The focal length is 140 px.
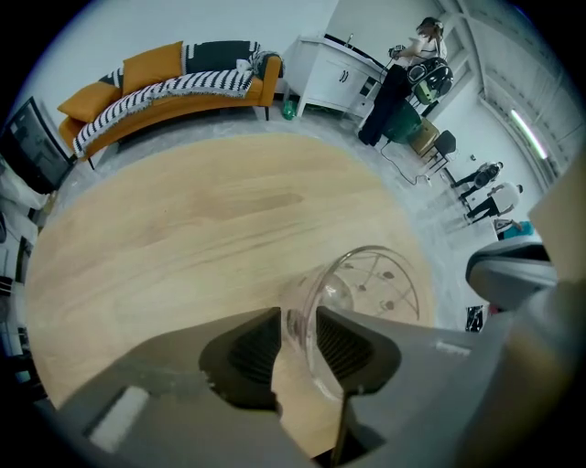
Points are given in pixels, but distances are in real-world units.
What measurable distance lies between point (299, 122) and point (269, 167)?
4.371 ft

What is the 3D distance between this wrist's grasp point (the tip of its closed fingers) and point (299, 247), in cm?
6.2

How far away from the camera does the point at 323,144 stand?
243 millimetres

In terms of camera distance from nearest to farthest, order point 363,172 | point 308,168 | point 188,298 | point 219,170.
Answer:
point 188,298 → point 219,170 → point 308,168 → point 363,172

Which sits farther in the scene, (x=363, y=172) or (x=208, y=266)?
(x=363, y=172)

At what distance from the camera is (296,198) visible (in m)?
0.177

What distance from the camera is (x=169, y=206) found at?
130 millimetres

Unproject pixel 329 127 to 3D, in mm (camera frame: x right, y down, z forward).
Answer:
(333, -1133, 1175)

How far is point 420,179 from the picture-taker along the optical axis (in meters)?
1.439

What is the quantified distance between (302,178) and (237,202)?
0.099 meters

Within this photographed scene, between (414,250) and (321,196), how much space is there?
0.199 metres

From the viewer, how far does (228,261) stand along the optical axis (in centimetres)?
13.0

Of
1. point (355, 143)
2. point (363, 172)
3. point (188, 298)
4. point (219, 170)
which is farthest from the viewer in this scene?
point (355, 143)

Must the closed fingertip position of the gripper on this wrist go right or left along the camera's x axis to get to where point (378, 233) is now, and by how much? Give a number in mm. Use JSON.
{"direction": "right", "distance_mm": 118}

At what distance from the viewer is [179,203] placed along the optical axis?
13.5 cm

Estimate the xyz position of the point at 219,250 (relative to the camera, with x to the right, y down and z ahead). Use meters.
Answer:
(-0.079, 0.014, 0.131)

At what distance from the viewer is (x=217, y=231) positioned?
0.137 m

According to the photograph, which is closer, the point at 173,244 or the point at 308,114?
the point at 173,244

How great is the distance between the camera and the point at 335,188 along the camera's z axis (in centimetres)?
20.4

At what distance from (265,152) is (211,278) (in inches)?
7.64

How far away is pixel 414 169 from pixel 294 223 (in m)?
2.337

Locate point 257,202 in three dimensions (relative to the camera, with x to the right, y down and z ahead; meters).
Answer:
(-0.047, -0.043, 0.161)

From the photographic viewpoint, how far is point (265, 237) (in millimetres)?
149

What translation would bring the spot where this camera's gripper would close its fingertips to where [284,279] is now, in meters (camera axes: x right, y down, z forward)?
(-0.021, -0.011, 0.028)

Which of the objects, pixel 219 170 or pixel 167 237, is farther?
pixel 219 170

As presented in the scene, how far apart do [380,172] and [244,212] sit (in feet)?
4.597
